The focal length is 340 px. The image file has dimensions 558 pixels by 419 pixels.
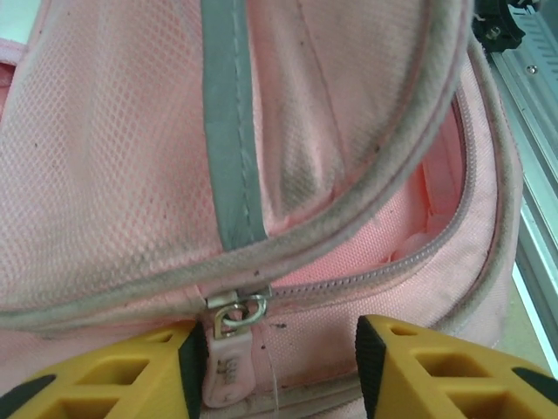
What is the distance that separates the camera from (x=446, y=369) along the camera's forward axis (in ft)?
0.232

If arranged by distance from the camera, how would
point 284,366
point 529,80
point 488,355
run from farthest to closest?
point 529,80 → point 284,366 → point 488,355

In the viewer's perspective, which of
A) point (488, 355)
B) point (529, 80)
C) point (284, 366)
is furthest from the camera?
point (529, 80)

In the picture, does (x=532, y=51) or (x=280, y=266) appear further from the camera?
(x=532, y=51)

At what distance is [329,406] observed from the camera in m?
0.093

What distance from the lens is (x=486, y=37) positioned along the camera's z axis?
0.334 m

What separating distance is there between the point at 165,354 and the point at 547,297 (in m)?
0.262

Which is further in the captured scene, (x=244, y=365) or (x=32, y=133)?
(x=32, y=133)

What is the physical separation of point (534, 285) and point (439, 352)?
8.60 inches

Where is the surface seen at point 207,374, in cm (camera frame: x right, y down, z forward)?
(-1.6, 3.9, 7.9)

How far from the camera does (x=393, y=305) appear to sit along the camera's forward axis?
10.1 cm

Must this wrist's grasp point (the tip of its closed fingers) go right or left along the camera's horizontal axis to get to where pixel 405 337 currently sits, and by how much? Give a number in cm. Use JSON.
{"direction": "right", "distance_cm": 2.7}

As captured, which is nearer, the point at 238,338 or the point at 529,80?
the point at 238,338

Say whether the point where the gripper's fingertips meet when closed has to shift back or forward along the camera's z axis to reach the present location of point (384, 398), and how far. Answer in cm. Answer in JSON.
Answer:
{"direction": "back", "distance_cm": 2.6}

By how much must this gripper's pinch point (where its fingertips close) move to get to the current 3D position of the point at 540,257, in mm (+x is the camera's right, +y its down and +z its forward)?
(186, -1, 148)

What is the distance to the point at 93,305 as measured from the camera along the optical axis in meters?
0.075

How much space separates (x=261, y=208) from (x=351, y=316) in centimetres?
4.0

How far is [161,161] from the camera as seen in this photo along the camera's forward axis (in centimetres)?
9.4

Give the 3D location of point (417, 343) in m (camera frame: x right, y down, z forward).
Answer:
(0.030, 0.029, 0.072)

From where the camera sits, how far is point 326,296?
0.088 m

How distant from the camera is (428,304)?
106mm

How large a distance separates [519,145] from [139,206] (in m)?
0.312

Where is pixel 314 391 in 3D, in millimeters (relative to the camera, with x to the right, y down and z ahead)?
(10, 49, 92)

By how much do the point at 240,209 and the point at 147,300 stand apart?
0.098ft

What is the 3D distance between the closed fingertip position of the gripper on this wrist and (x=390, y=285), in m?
0.035

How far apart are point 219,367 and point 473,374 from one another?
0.052 m

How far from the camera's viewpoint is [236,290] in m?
0.075
